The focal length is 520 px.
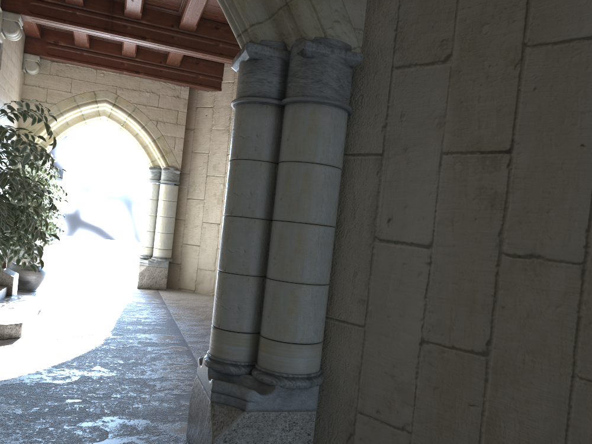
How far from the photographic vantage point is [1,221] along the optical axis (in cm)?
283

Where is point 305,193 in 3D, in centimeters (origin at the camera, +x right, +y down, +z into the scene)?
(4, -11, 201)

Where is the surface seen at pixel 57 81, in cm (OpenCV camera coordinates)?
(-317, -186, 704)

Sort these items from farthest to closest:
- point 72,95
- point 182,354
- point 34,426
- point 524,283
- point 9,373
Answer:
point 72,95, point 182,354, point 9,373, point 34,426, point 524,283

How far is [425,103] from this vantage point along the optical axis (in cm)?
196

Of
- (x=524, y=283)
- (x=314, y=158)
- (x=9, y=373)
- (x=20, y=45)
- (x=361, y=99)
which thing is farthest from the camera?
(x=20, y=45)

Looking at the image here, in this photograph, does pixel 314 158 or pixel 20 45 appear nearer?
pixel 314 158

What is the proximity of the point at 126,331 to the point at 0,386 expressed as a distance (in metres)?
1.72

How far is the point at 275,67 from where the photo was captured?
83.4 inches

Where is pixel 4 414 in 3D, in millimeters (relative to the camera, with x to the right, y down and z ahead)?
(-1400, 922, 2473)

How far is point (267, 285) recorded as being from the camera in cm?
207

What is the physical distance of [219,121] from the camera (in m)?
7.61

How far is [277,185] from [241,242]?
0.27 m

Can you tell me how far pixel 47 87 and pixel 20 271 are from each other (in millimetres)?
2560

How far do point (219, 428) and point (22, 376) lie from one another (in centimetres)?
176

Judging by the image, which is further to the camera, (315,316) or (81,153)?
(81,153)

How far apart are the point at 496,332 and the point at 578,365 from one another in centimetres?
25

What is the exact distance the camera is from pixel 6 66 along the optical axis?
5870 mm

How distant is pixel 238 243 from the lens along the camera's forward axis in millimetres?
2111

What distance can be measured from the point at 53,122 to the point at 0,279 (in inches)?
109

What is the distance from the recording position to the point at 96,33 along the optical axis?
5759mm

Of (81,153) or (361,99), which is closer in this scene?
(361,99)

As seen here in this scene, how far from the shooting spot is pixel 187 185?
7776 mm
